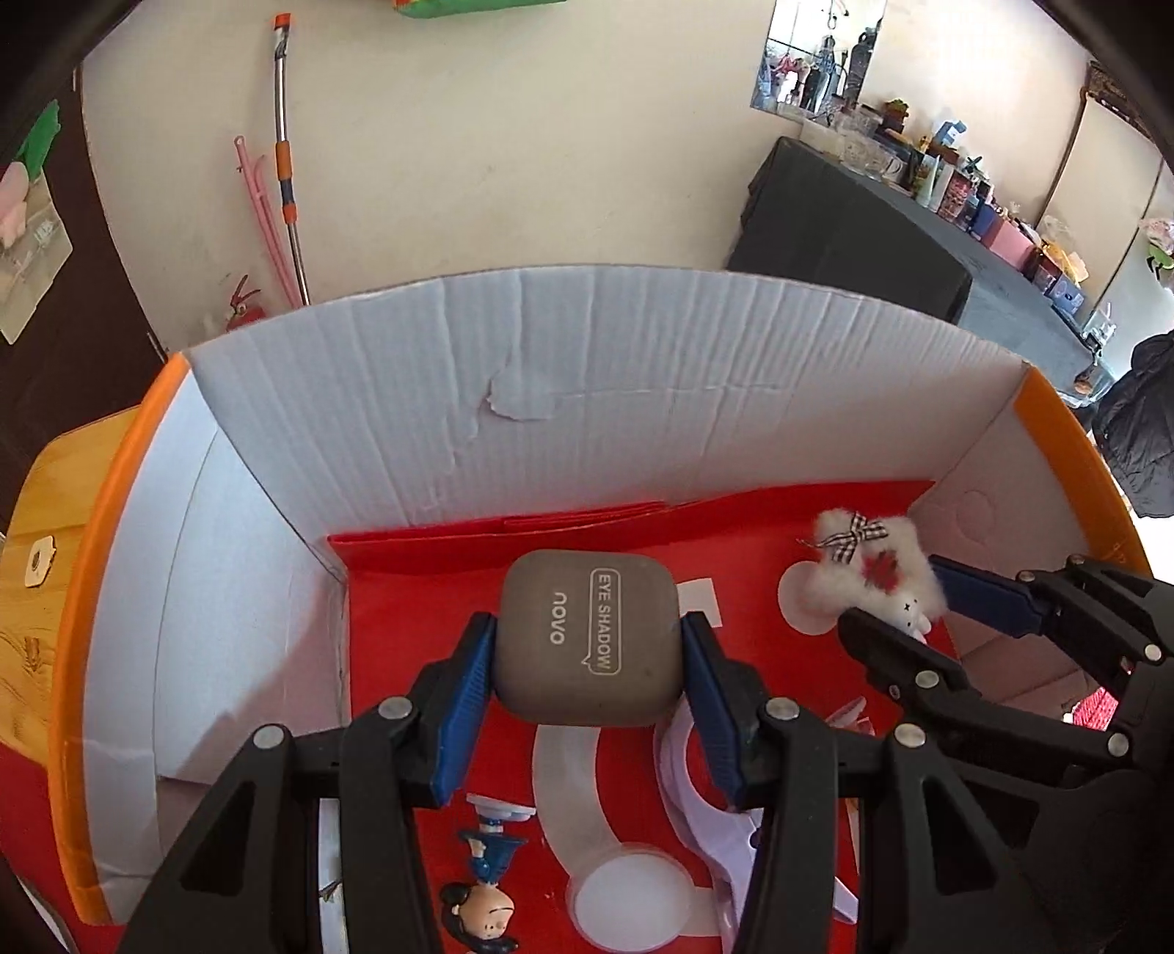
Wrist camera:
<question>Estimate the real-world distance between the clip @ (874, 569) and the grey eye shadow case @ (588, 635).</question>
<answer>4.3 inches</answer>
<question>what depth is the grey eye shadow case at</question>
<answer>4.2 inches</answer>
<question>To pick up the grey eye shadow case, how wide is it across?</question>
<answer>1.8 inches</answer>
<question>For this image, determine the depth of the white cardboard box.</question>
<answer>4.2 inches</answer>
